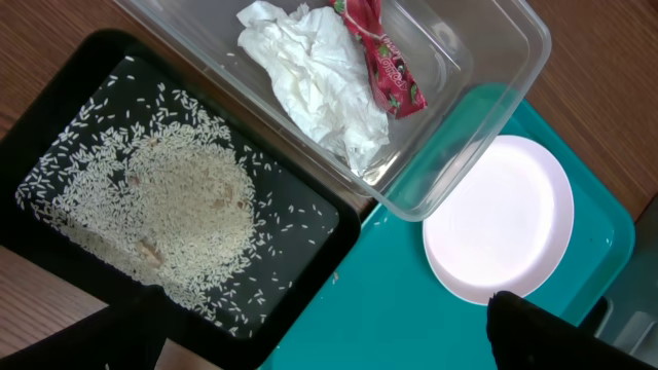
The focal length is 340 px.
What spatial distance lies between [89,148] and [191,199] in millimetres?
95

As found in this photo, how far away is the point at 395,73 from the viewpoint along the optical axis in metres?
0.281

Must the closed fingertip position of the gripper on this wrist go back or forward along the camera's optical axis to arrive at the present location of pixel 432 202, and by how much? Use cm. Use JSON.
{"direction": "forward", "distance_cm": 15.3}

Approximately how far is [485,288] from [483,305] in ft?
0.086

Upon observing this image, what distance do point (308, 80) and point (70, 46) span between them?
8.04 inches

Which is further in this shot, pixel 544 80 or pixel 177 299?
pixel 544 80

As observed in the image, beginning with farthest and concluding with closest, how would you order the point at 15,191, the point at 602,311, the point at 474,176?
the point at 602,311 > the point at 474,176 > the point at 15,191

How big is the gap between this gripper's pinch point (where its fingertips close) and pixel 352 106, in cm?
23.2

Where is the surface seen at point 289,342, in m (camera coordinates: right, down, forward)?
(-0.043, 0.164, 0.347)

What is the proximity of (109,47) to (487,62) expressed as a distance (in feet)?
1.113

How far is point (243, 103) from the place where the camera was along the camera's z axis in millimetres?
310

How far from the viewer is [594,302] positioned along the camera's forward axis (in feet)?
1.335

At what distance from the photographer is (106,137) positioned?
0.291 m

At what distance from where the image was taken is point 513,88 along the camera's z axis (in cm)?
25.9

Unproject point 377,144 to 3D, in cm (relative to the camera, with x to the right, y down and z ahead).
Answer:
(4.5, -4.0, 31.8)

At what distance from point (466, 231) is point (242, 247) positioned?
0.794ft

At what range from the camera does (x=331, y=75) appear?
0.969 ft

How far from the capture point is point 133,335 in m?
0.078

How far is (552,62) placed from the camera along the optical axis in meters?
0.379

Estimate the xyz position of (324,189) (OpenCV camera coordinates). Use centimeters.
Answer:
(-0.6, 0.4, 33.7)

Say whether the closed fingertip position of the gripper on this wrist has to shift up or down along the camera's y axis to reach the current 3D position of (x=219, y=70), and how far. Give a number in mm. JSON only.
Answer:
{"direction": "up", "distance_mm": 129}

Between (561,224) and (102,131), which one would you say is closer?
(102,131)

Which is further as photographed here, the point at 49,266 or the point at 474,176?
the point at 474,176

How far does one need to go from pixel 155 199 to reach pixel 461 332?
0.361m

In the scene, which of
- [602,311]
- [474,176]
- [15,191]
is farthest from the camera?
[602,311]

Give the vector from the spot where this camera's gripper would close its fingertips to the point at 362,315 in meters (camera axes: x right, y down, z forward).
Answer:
(0.035, 0.106, 0.265)

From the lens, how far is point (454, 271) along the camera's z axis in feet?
1.223
